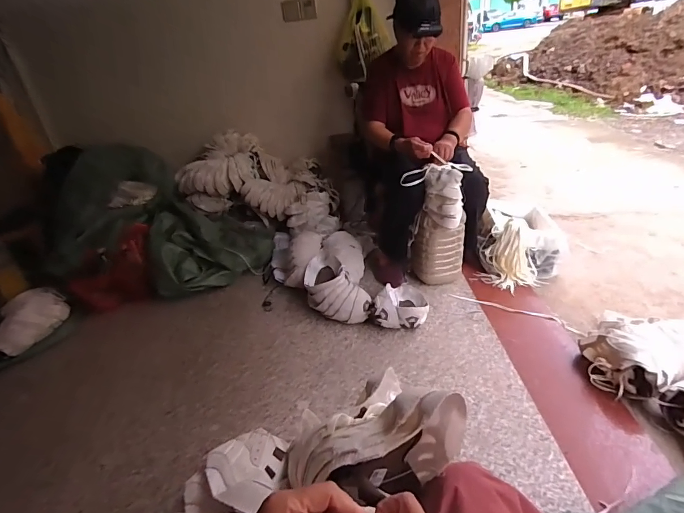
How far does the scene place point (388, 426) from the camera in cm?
44.6

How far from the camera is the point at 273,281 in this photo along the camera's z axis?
163.0 cm

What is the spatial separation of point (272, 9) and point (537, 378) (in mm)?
1958

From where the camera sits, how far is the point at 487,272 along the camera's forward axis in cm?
154.6

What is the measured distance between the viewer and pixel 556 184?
2.567 meters

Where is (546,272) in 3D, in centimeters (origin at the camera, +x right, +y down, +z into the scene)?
(80.2, 6.2, 153.7)

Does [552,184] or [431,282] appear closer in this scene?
[431,282]

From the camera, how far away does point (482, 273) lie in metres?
1.556

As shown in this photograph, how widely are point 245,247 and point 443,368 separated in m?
0.975

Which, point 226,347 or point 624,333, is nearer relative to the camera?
point 624,333

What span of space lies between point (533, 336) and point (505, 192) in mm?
1411

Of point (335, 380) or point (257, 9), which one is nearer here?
point (335, 380)

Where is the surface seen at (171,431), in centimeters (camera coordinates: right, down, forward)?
(-47.1, 48.5, 109.3)

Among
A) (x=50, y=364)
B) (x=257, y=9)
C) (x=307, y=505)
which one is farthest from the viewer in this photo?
(x=257, y=9)

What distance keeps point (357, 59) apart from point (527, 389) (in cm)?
156.3

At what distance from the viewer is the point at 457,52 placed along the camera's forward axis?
1994 millimetres

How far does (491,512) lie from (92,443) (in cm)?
106.7

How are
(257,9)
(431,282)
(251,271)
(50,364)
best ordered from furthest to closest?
(257,9)
(251,271)
(431,282)
(50,364)

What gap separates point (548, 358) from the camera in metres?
1.175

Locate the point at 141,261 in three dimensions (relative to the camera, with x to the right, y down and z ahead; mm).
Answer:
(-754, 21, 1492)

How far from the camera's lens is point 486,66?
203.4 centimetres

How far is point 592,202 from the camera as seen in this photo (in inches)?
91.22

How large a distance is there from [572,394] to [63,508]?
1.284 metres
